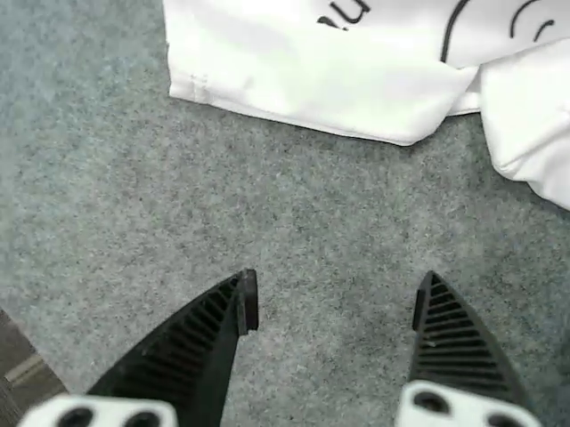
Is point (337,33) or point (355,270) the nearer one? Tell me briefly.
The closer one is point (337,33).
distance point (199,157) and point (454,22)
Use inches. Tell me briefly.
About 4.9 inches, straight-line.
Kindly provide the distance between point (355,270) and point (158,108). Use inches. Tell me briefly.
It's about 4.9 inches.
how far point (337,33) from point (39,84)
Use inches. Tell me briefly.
I'd say 5.7 inches.
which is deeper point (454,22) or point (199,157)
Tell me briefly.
Point (199,157) is further away.
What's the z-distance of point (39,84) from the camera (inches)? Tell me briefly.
7.8 inches or so.
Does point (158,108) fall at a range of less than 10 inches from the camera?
Yes.
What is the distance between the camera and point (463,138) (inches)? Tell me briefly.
Roughly 7.5 inches.
